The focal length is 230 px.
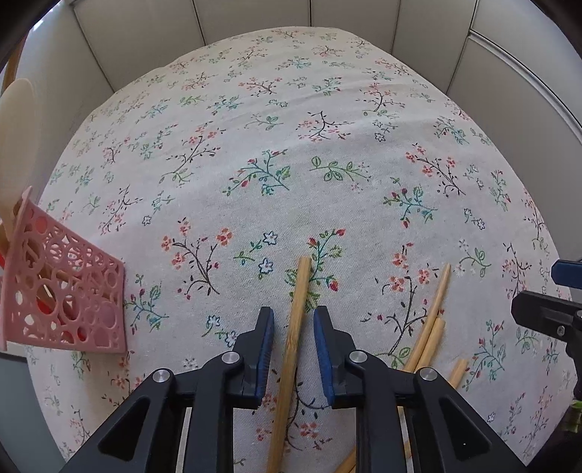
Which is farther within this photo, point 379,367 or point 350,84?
point 350,84

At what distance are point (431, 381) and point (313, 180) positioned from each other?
142 millimetres

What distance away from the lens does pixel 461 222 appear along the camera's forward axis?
0.472 ft

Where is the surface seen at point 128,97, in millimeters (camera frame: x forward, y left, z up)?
(280, 287, 255)

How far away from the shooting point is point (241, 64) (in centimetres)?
26.7

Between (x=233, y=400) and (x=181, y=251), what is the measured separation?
0.360 feet

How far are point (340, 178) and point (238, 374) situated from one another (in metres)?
0.14

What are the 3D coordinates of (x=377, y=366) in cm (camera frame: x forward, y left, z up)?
(6.9, -3.1, -4.6)

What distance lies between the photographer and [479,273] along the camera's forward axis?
4.98 inches

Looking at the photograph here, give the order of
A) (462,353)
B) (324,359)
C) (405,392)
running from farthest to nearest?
(462,353) → (324,359) → (405,392)

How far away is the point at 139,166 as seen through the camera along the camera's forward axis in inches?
7.60

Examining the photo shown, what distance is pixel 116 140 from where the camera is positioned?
0.733 ft

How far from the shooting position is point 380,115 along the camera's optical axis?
0.20 meters

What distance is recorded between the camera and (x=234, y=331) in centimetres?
12.3

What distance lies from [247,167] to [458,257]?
0.17 metres

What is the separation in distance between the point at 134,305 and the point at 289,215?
12.7 cm

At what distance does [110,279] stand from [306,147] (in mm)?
178

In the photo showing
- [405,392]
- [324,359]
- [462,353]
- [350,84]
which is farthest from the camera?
[350,84]

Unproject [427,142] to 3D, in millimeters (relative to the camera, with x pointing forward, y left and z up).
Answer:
(178, -127, 91)

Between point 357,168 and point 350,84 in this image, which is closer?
point 357,168

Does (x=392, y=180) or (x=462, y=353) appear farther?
(x=392, y=180)

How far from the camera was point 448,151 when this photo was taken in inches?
6.84

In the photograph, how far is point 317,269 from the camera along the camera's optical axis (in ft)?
0.45
